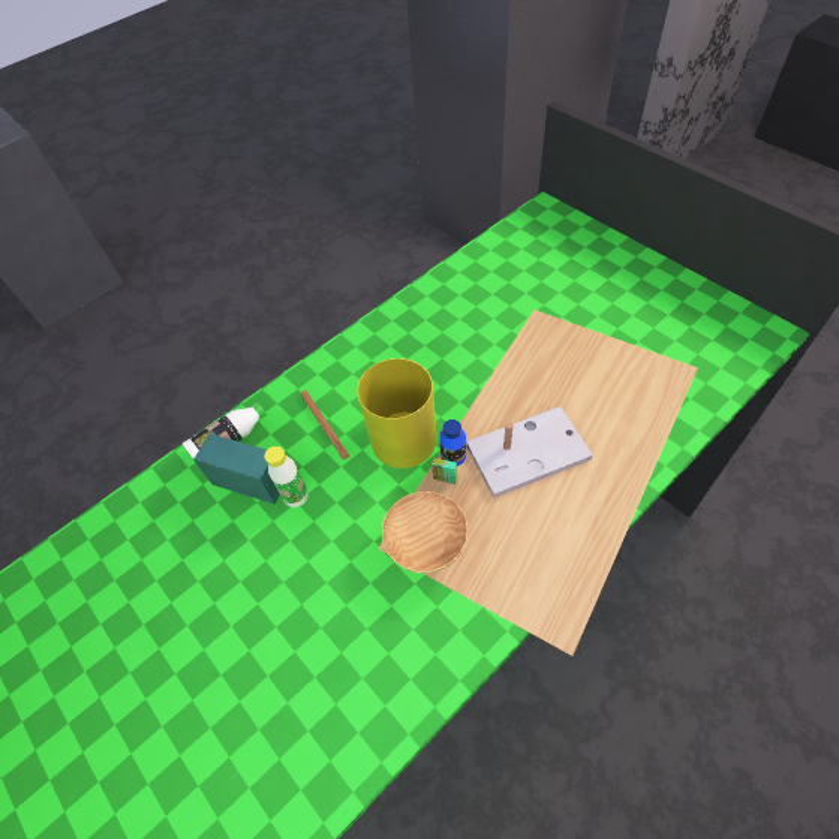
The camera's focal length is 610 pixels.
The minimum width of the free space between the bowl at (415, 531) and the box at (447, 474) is 2.1 inches.
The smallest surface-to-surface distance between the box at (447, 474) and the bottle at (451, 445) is 0.8 inches.
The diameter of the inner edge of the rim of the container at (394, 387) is 4.6 inches.
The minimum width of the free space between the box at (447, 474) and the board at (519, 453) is 1.6 inches.
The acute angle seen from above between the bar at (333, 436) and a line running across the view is 58°.
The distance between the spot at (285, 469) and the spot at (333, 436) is 6.6 inches.
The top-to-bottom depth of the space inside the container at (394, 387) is 6.0 inches.
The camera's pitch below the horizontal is 56°.
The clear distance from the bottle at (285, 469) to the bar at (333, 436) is 3.2 inches.
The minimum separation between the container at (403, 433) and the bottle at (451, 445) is 0.6 inches.
